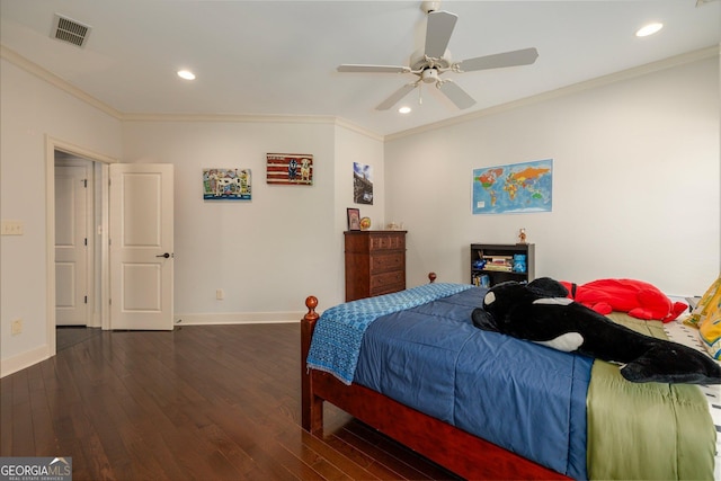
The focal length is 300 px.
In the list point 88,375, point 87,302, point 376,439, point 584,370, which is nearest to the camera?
point 584,370

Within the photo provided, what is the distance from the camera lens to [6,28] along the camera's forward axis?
89.4 inches

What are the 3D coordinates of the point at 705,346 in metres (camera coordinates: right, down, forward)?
(1.56, 0.48, 1.34)

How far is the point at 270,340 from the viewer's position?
3266 mm

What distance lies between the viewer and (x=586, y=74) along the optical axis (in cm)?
302

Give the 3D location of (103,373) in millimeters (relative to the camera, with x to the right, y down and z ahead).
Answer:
(-2154, 1112, 2488)

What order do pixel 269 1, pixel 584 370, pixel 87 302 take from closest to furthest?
pixel 584 370 < pixel 269 1 < pixel 87 302

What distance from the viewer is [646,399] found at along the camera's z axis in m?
0.96

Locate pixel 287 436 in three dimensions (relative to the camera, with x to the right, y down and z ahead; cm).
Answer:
(-42, 114, 173)

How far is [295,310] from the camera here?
13.3 feet

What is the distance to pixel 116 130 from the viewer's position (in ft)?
12.4

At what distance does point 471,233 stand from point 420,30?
254 centimetres

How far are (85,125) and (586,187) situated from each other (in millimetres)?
5552

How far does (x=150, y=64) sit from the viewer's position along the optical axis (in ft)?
9.12

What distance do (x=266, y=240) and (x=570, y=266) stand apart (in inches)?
146

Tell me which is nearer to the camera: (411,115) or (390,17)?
(390,17)

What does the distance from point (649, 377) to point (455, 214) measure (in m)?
3.33

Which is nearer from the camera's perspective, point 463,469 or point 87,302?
point 463,469

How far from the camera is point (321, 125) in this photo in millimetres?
4078

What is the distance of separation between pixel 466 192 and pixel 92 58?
4.21 m

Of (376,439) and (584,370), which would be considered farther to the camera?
(376,439)

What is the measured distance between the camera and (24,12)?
6.97 feet

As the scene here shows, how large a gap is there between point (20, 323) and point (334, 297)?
120 inches
